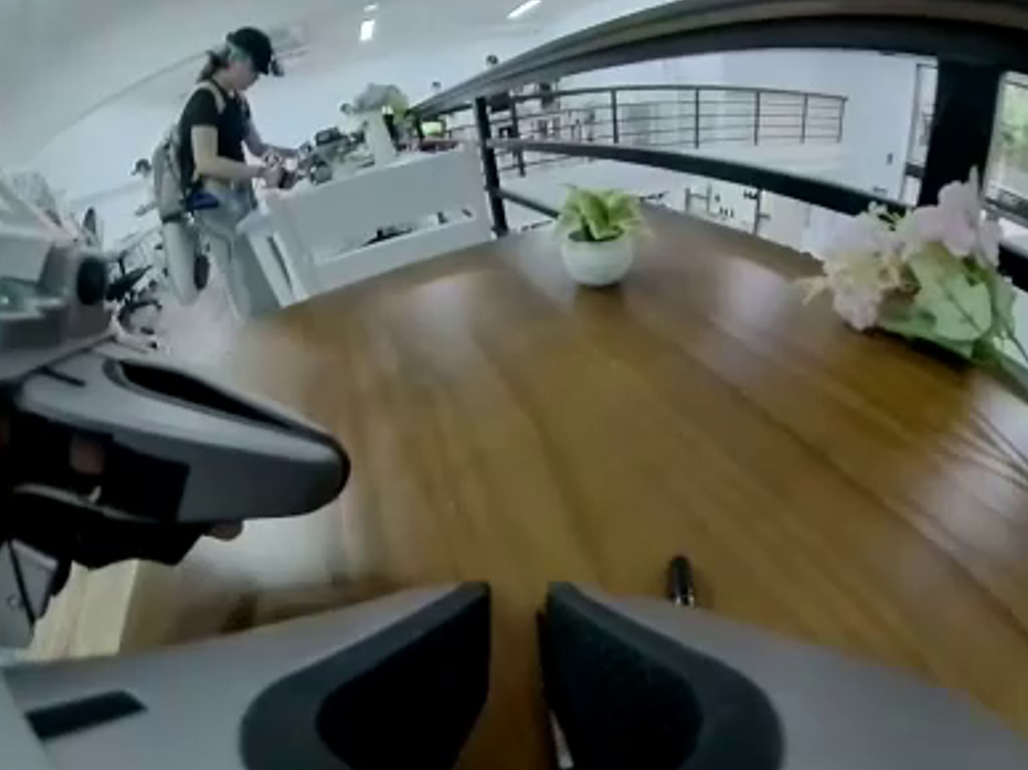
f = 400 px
Would you mind estimating how wide the small potted plant located at (599, 221) is?
a: 3.9 inches
b: 2.3 inches
Answer: b
